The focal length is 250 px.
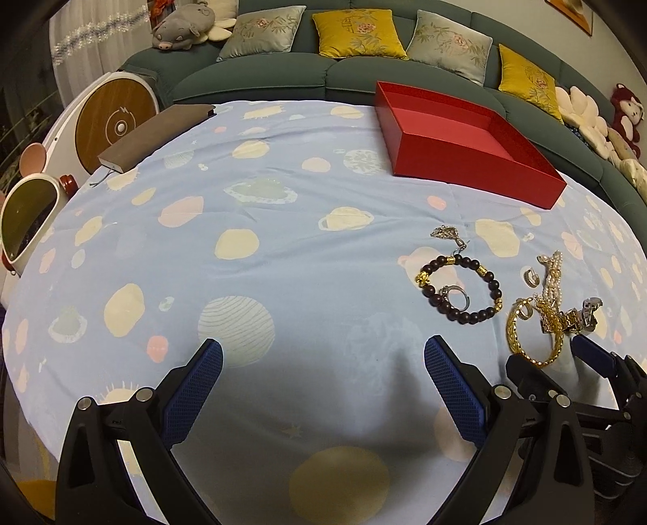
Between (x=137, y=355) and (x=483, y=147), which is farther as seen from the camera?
(x=483, y=147)

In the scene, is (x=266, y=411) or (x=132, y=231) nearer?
(x=266, y=411)

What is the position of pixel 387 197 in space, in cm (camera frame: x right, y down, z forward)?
(5.7, -6.7, 21.6)

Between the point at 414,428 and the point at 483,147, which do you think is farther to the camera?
the point at 483,147

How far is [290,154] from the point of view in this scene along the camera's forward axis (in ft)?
0.84

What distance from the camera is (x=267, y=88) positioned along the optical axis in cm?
73.5

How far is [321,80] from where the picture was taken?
27.98 inches

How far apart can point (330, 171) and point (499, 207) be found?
0.615 feet

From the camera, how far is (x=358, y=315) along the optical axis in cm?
15.0

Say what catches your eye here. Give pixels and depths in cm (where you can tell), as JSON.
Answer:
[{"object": "open red box", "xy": [464, 161], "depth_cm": 20.3}, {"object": "brown notebook", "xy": [158, 133], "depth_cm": 30.0}, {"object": "dark bead bracelet", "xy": [495, 289]}]

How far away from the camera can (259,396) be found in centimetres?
12.1

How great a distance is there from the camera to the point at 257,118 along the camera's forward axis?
0.32 metres

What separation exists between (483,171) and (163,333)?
0.32 m

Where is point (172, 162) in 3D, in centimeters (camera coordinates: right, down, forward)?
(-19.8, -14.2, 26.0)

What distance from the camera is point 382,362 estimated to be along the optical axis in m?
0.13

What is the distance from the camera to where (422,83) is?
66.1 centimetres

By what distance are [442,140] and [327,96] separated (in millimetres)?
779

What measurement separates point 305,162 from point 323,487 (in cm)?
27.2
